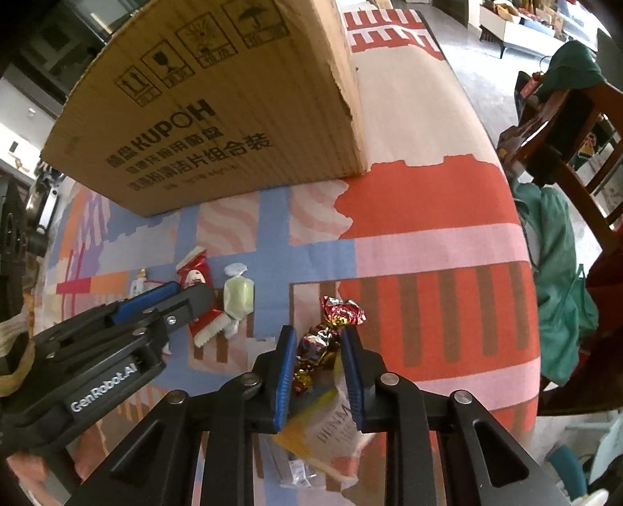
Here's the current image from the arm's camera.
How far into the scene is the spot at (404, 218), counting from the camera?
A) 55.6 cm
B) 14.2 cm
C) 28.1 cm
D) 110.0 cm
B) 14.2 cm
How far is it from the yellow sachet at (331, 427) over to the spot at (462, 409)?
A) 13.0 cm
B) 6.5 cm
C) 26.0 cm
D) 3.2 cm
B) 6.5 cm
Let me check the distance from the spot at (379, 463) to the spot at (404, 218).
A) 9.8 cm
B) 15.0 cm
B) 15.0 cm
Distance of the foil-wrapped candy at (319, 342) from the lens?
A) 5.2 cm
B) 11.1 cm
C) 23.8 cm
B) 11.1 cm
Can you tell if the yellow sachet at (331, 427) is more than 20 cm away from the camera?
A) No
B) Yes
A) No
